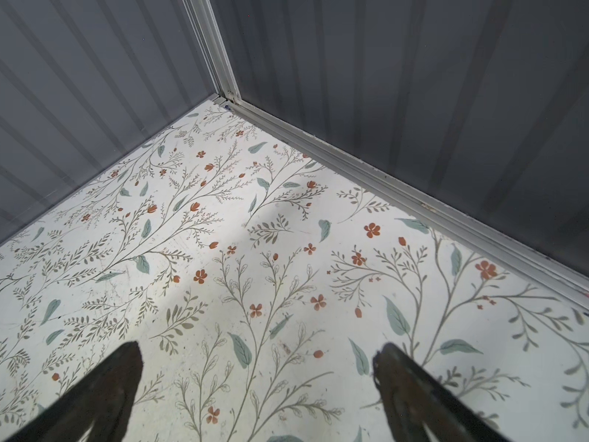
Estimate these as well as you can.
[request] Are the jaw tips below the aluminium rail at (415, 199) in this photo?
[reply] Yep.
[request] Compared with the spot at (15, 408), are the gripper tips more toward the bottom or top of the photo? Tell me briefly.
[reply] The gripper tips are closer to the top edge than the spot at (15, 408).
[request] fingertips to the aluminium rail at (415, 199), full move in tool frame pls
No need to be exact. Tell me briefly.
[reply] It's 20cm right, 3cm down and 22cm forward.
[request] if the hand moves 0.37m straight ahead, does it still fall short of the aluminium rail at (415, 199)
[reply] Nope.
